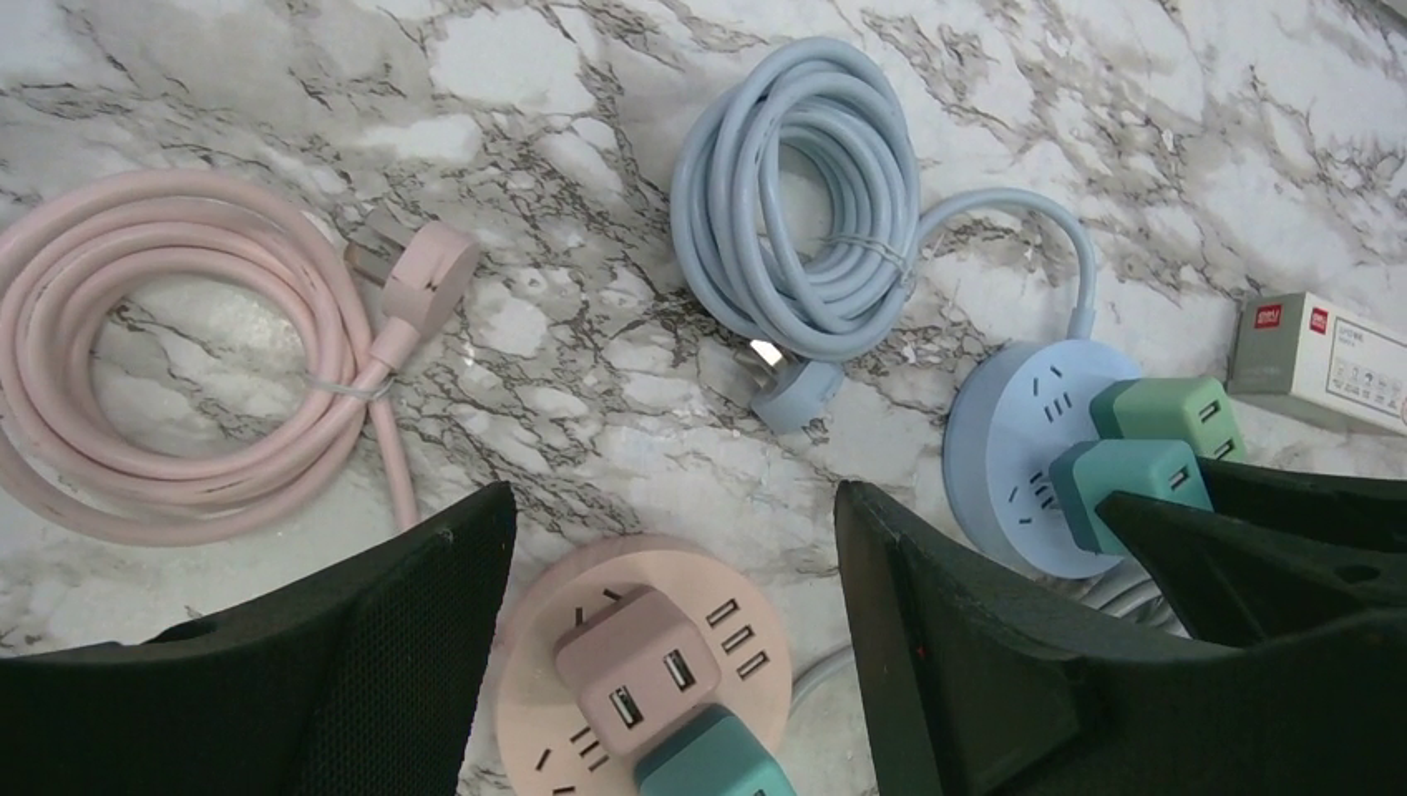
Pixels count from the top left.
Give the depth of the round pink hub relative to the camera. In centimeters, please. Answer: 24.1
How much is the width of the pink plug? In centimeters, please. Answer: 3.9
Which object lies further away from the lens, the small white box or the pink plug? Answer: small white box
